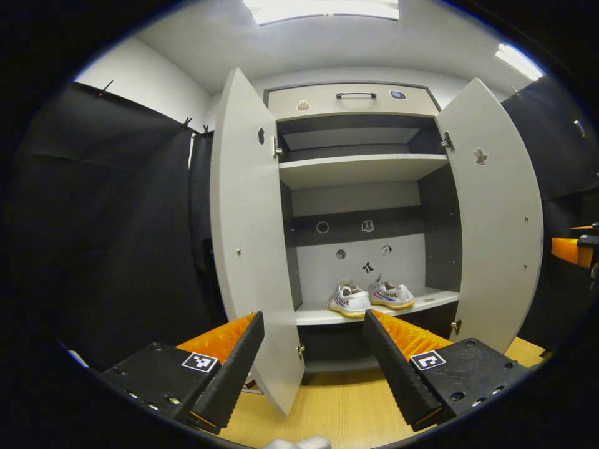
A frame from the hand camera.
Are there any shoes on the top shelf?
No, none there.

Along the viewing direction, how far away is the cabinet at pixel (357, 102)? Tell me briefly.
About 44.2 cm.

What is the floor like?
The floor is a light, yellowish wood-look surface.

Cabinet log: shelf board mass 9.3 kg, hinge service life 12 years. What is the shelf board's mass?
The shelf board's mass is 9.3 kg.

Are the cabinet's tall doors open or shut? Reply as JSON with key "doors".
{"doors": "open"}

